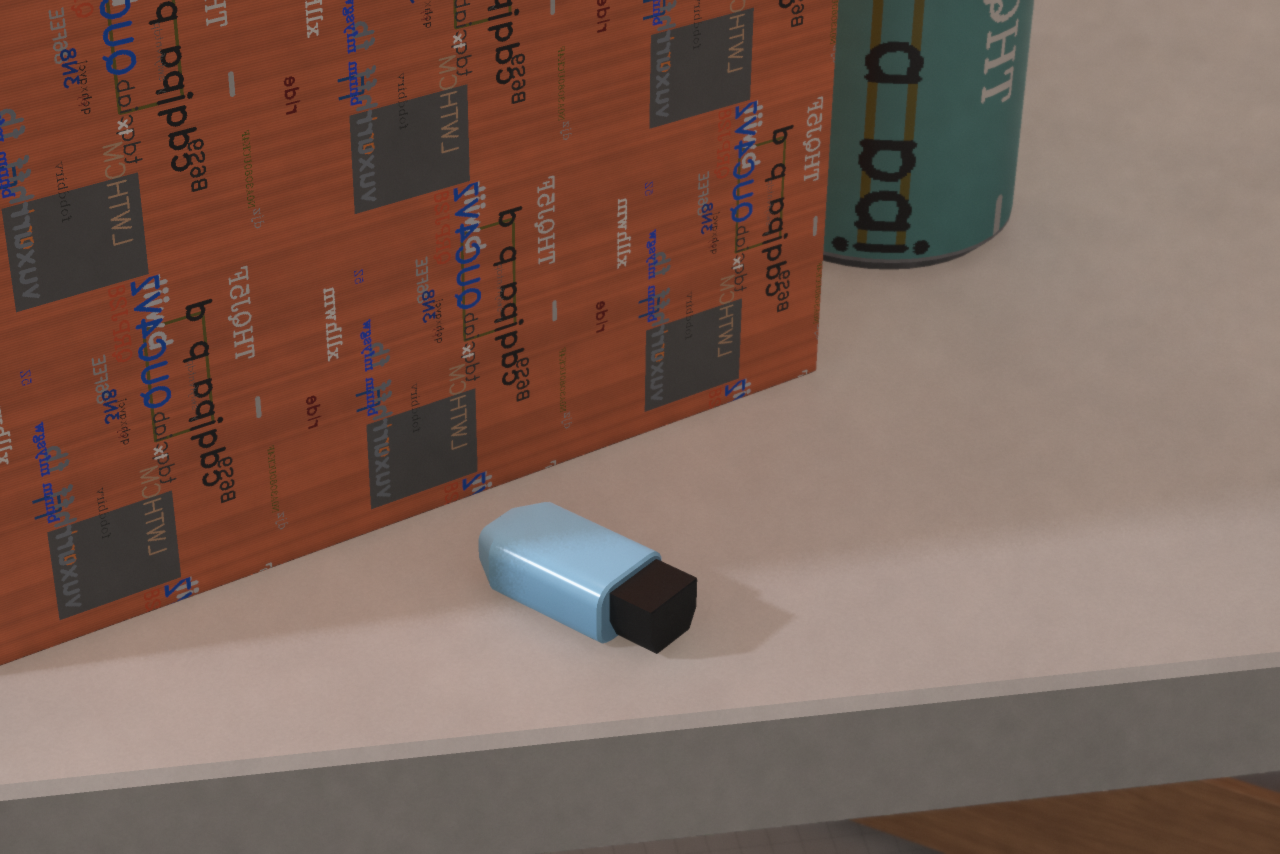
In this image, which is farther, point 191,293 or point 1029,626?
point 1029,626

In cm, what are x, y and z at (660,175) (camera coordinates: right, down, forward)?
(0.4, -5.0, 49.7)

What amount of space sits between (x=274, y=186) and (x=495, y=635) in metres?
0.09

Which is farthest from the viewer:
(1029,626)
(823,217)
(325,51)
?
(823,217)

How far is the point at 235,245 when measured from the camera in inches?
17.55

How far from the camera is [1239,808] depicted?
1.54 m

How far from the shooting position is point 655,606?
0.46 metres

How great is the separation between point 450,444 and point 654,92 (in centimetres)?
8.1

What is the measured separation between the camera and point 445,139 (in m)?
0.46

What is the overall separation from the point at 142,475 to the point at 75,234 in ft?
0.17

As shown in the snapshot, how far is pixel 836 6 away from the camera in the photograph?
1.652 ft

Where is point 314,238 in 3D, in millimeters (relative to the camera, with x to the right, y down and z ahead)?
(-60, -35, 455)

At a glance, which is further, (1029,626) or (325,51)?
(1029,626)

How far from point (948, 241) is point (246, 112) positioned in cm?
20.8

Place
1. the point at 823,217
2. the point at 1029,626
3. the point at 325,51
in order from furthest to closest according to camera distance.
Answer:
1. the point at 823,217
2. the point at 1029,626
3. the point at 325,51

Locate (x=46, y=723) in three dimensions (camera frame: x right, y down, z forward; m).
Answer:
(-0.107, 0.053, 0.446)

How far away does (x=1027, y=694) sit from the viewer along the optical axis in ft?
1.51

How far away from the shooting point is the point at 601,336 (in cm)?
50.8

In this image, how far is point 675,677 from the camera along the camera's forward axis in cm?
45.9

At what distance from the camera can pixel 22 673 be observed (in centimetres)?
45.8

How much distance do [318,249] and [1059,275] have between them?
207mm

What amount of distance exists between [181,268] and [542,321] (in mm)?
83
